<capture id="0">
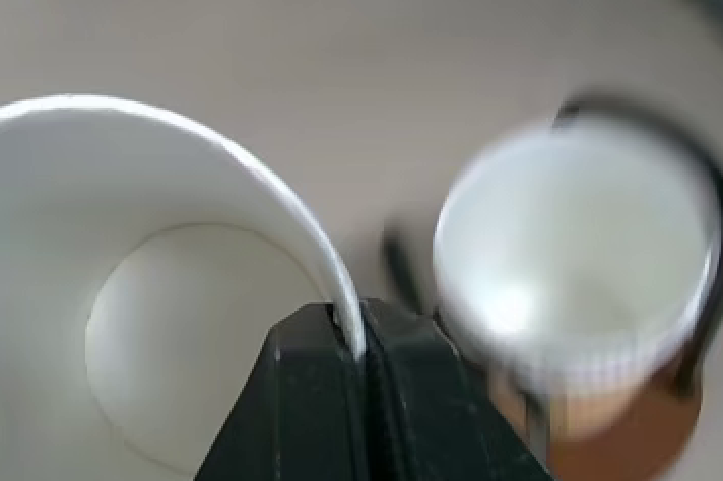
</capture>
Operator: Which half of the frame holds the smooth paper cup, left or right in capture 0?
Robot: right
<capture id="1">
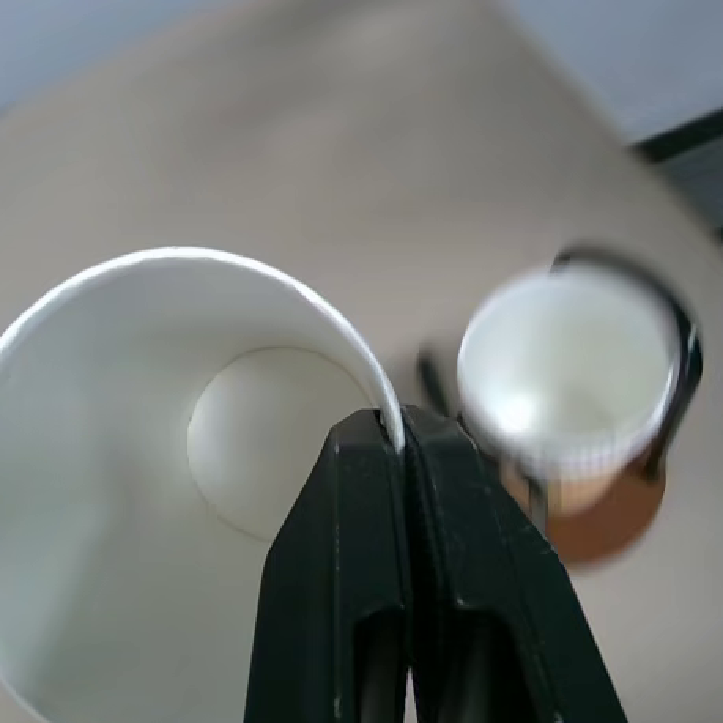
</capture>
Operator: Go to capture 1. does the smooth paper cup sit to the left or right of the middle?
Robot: right
